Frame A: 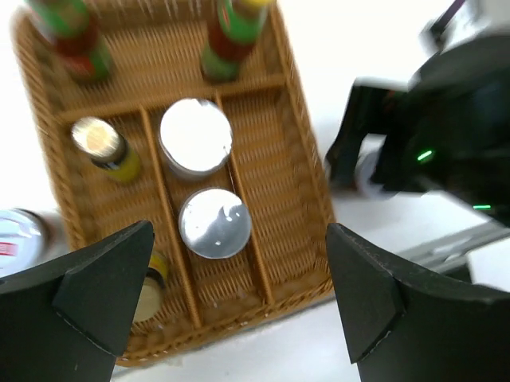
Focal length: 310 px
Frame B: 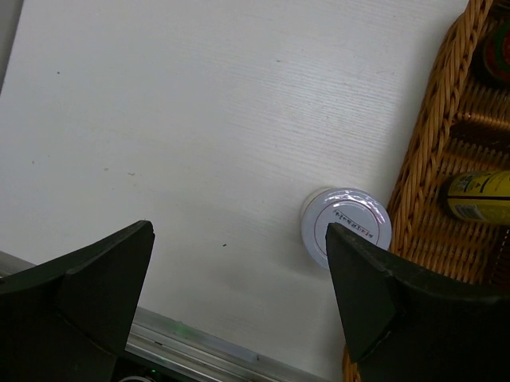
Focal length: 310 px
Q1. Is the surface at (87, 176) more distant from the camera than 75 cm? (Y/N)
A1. N.

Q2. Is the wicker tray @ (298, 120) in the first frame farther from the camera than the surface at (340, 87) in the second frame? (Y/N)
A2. Y.

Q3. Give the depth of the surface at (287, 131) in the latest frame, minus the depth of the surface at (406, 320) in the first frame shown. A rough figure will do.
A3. 24 cm.

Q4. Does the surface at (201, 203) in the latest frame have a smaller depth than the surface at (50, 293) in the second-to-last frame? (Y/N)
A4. N.

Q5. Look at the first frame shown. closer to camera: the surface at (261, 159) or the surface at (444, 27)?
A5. The surface at (444, 27).

